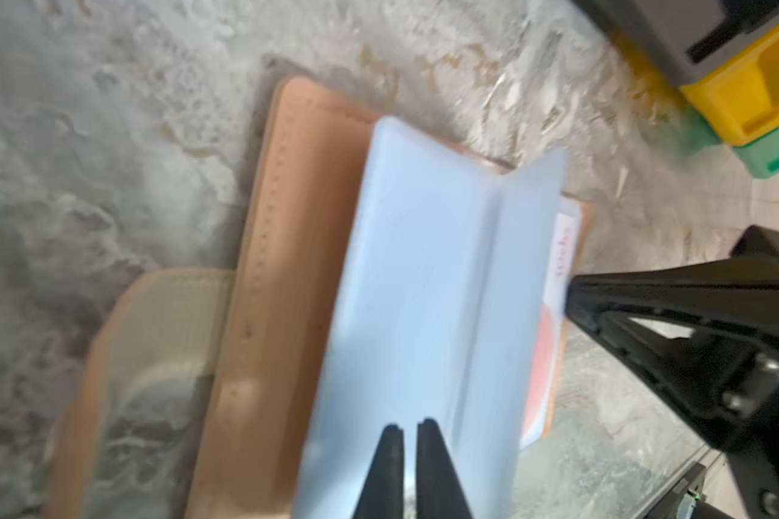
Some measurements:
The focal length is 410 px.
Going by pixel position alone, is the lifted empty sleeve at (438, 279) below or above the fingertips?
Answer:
above
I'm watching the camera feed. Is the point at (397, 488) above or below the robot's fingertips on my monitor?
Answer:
below
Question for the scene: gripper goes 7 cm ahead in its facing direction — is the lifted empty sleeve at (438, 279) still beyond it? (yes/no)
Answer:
no
